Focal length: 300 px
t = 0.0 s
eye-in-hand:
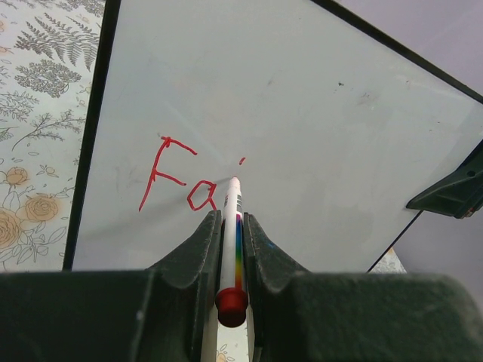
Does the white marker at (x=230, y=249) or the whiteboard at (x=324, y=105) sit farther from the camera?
the whiteboard
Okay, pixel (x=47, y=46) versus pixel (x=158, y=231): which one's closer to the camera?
pixel (x=158, y=231)
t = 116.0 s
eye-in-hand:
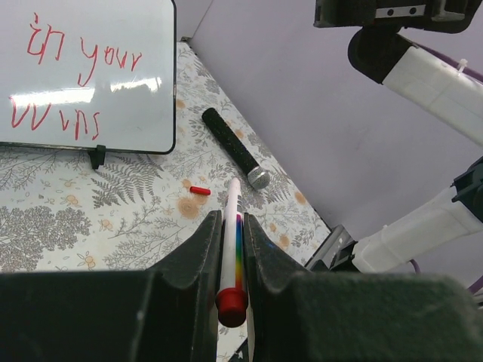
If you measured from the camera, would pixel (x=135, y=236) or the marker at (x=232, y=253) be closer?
the marker at (x=232, y=253)
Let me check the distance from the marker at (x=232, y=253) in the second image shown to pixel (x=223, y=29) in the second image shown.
0.905 metres
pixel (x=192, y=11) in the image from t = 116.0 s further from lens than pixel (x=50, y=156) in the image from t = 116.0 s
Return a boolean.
true
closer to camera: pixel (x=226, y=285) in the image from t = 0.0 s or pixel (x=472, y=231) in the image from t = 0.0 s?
pixel (x=226, y=285) in the image from t = 0.0 s
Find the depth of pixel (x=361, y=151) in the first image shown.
0.268 metres
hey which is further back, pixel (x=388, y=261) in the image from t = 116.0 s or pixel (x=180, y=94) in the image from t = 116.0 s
pixel (x=180, y=94) in the image from t = 116.0 s
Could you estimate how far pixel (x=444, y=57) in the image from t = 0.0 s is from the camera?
0.646 metres
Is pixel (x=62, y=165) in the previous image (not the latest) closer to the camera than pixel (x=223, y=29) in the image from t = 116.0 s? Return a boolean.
true
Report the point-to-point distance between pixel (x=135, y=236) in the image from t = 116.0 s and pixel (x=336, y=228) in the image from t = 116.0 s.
0.585 metres
